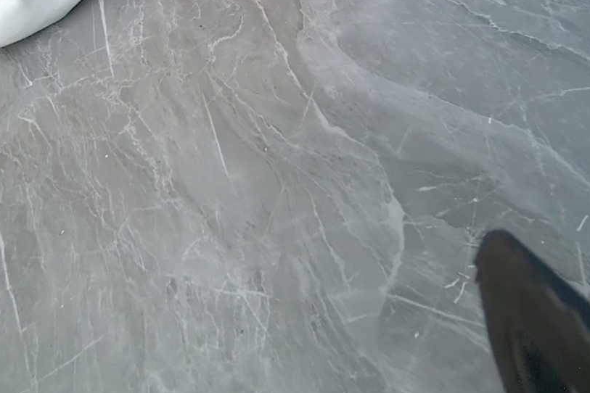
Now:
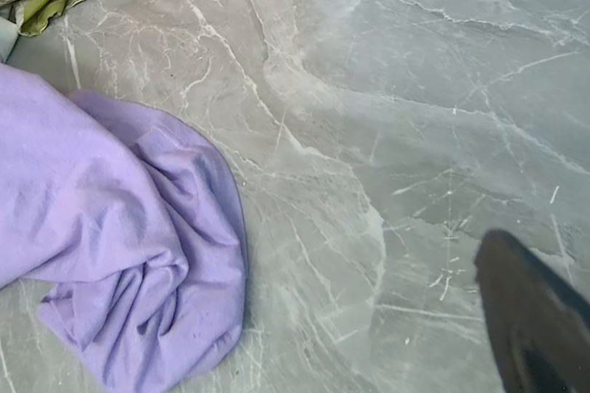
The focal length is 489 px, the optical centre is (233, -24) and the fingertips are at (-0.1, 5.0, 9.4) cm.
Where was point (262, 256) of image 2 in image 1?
[277, 224]
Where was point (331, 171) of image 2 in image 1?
[356, 155]
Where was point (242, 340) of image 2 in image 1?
[249, 301]
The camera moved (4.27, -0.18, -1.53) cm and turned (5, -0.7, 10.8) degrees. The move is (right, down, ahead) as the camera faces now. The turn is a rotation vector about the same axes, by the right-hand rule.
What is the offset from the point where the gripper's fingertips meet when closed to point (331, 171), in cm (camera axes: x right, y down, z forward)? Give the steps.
Same point in image 1: (356, 155)
Lens distortion: small
Without the rotation = (356, 155) rotated by (-5, 0.7, -10.8) degrees = (403, 177)
Disparity in x = 403 - 331 = 72 px
Pixels from centre = 403 - 233 = 170 px
Depth = (focal length * move right - pixels from centre * move ahead) / disparity = (489 * 4.27 - 170 * (-1.53)) / 72 = (2088.03 - (-260.1)) / 72 = 2348.13 / 72 = 32.6 cm
Right of the camera ~ 6.5 cm
Down from the camera ~ 12.2 cm
From the fingertips = (right, down, depth) - fingertips = (6.5, 12.2, 32.6) - (-0.1, 5.0, 9.4) = (6.6, 7.2, 23.2) cm
Would the fingertips close on that exact spot? no
